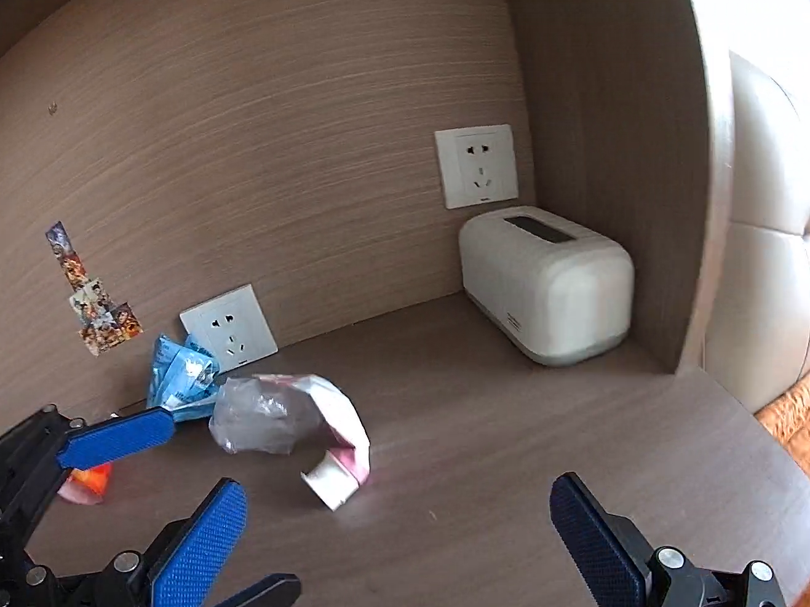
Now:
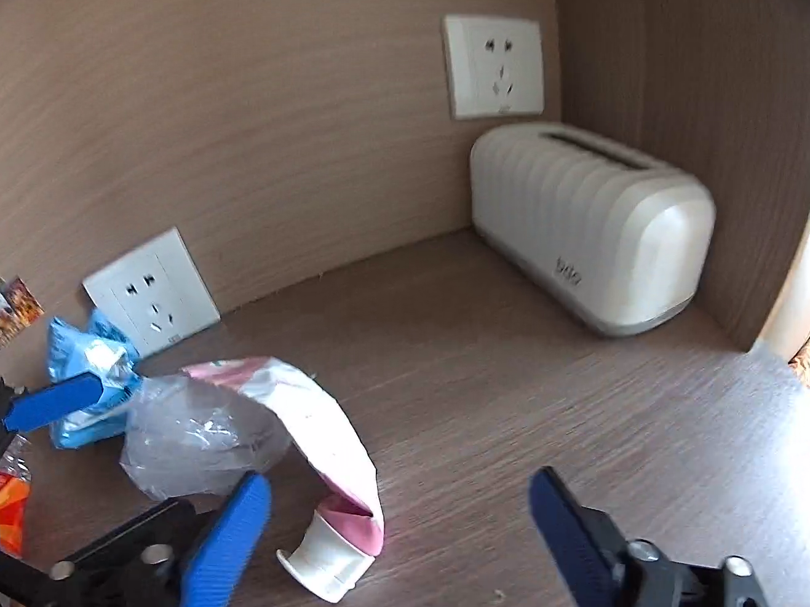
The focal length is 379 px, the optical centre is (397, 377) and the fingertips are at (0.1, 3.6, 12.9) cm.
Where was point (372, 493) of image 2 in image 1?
[362, 444]
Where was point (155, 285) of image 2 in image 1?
[233, 322]
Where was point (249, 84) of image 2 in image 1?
[301, 186]
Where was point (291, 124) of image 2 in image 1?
[331, 216]
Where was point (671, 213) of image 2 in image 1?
[579, 271]
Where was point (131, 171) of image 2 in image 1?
[219, 242]
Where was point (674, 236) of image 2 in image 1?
[581, 288]
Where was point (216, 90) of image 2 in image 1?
[278, 189]
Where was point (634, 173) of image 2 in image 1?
[559, 243]
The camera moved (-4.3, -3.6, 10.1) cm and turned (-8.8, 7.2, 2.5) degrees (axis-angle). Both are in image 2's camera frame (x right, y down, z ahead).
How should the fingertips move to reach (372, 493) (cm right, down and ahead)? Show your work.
Same point in image 1: (362, 444)
Lens distortion: small
Without the rotation = (362, 444) rotated by (8.8, -7.2, -2.5) degrees = (316, 388)
Shift in y = 388 - 493 = -105 px
Pixels from centre = 388 - 377 = 11 px
Depth = (focal length * move down - pixels from centre * move ahead) / shift = (379 * (-3.6) - 11 * 10.1) / (-105) = (-1364.4 - 111.1) / (-105) = -1475.5 / (-105) = 14.1 cm
Right of the camera = (x - centre x) * depth / focal length = (372 - 397) * 14.1 / 379 = -0.9 cm
Down from the camera = (y - centre y) * depth / focal length = (493 - 377) * 14.1 / 379 = 4.3 cm
From the fingertips = (right, down, depth) - fingertips = (-0.9, 4.3, 14.1) - (0.1, 3.6, 12.9) = (-1.0, 0.7, 1.2) cm
Would closing now pinch that exact spot? maybe
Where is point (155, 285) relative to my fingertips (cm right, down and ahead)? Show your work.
Same point in image 1: (233, 322)
Lens distortion: too large to triangulate
Depth: about 22.5 cm
Right of the camera: about -17.4 cm
Down from the camera: about -6.6 cm
From the fingertips = (right, down, depth) - fingertips = (-17.4, -6.6, 22.5) - (0.1, 3.6, 12.9) = (-17.5, -10.2, 9.6) cm
Would closing now pinch that exact spot? no
